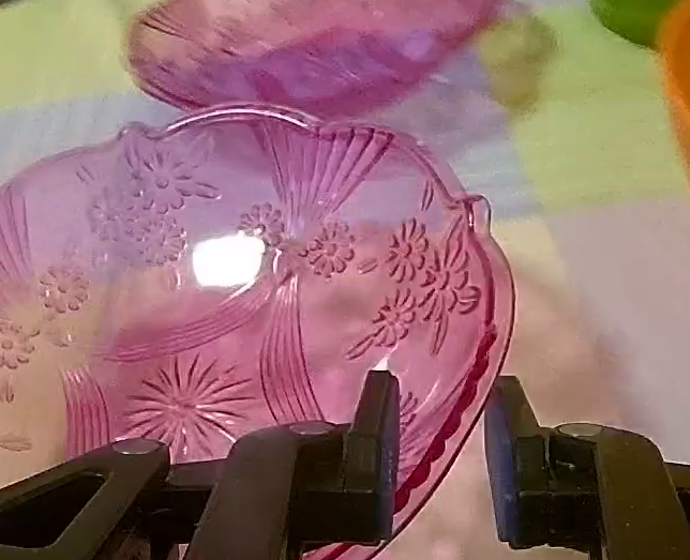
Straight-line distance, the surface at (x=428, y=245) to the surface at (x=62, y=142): 11 inches.
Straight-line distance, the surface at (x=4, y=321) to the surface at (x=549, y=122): 9 inches.
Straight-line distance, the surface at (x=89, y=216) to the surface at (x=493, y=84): 8 inches.
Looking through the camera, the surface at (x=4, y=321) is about 8 inches away.
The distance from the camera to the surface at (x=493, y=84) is 14 inches.
